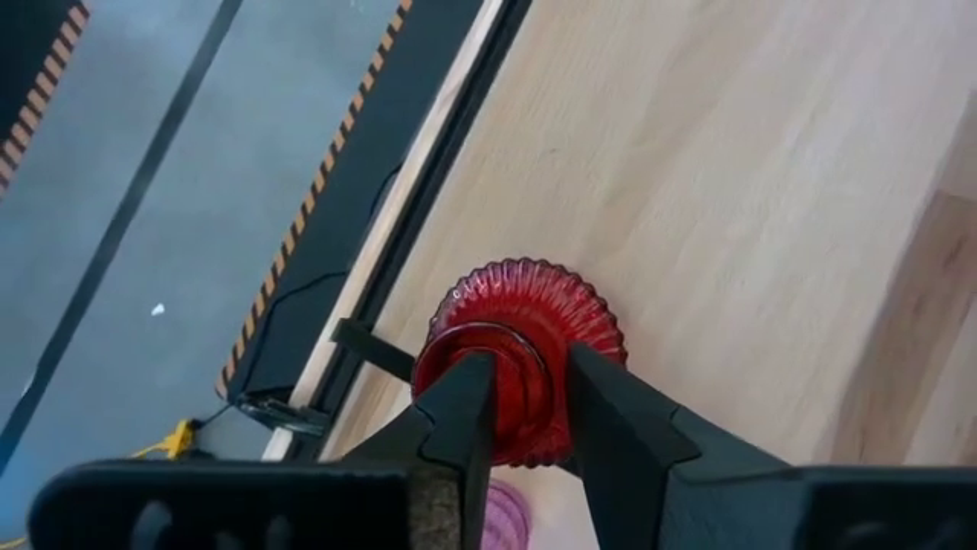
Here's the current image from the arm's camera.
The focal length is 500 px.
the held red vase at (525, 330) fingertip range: 0.8 cm
